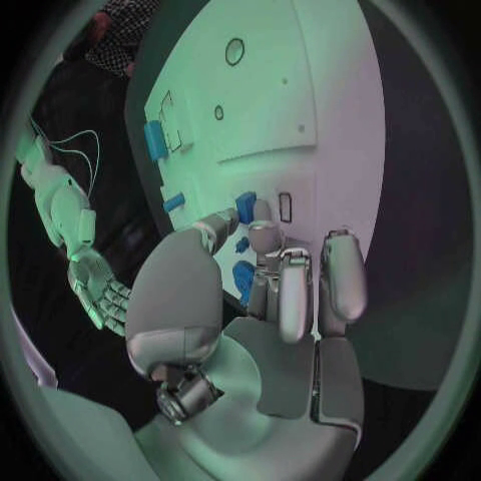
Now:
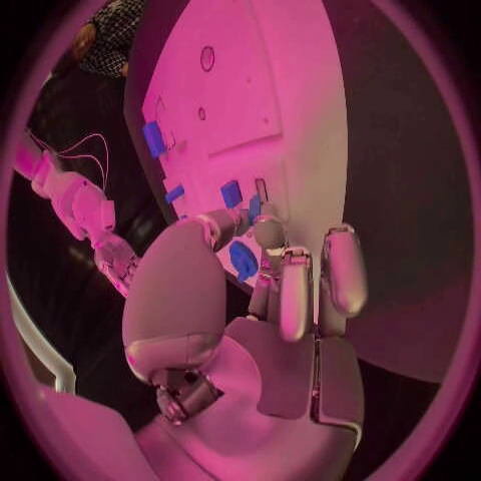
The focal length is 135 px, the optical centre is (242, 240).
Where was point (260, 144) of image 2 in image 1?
[287, 154]
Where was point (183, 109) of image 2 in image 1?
[195, 107]
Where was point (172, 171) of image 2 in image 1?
[173, 178]
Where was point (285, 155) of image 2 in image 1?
[316, 169]
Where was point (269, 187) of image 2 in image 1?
[294, 204]
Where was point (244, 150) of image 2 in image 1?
[266, 159]
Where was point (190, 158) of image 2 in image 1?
[196, 164]
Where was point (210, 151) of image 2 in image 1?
[225, 157]
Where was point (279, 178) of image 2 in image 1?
[308, 194]
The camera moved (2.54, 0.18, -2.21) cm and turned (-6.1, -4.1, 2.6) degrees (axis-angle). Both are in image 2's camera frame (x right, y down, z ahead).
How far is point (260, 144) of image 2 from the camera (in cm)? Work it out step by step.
In image 1: (287, 154)
Lens distortion: too large to triangulate
Depth ≈ 11.2 cm
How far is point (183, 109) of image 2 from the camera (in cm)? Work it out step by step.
In image 1: (195, 107)
Lens distortion: too large to triangulate
Depth ≈ 14.2 cm
